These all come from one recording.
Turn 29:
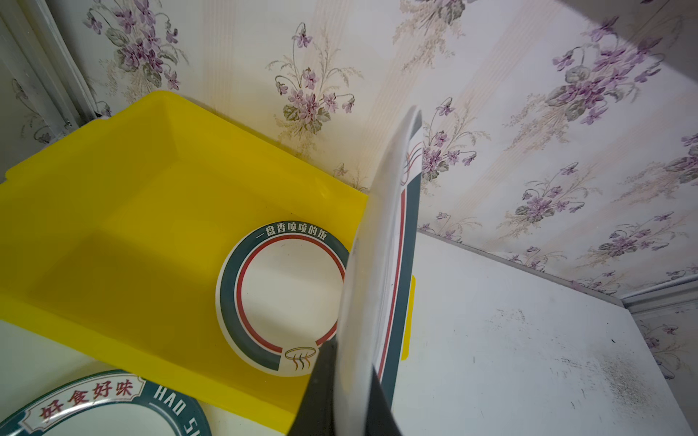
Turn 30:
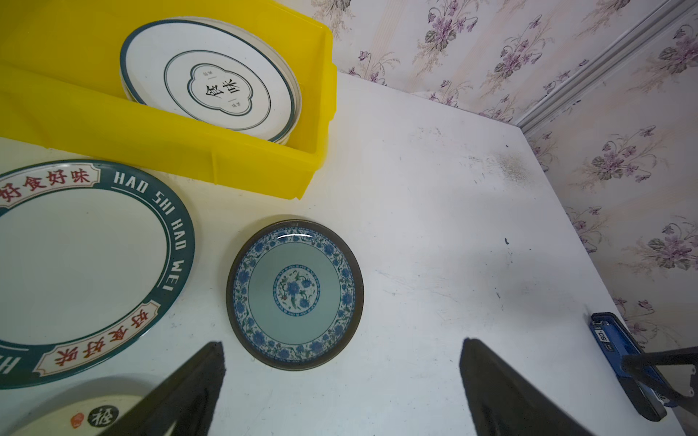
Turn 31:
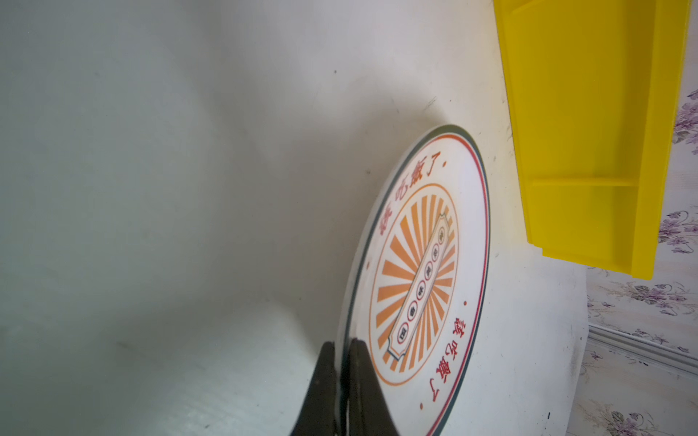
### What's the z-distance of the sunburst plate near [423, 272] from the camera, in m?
0.159

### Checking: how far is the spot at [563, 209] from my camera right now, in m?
0.243

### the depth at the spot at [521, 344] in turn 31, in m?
0.327

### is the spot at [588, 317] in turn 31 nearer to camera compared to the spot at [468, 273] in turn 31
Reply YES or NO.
NO

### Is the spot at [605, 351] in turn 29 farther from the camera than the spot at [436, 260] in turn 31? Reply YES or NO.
YES

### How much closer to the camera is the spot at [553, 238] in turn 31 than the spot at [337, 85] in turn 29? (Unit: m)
0.076

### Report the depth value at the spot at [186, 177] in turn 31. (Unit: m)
0.077

